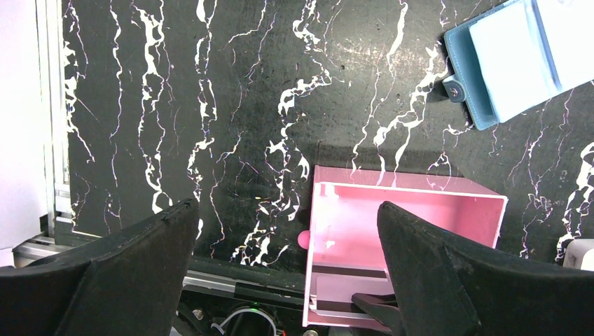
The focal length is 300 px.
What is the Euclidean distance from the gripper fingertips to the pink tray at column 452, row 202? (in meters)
approximately 0.256 m
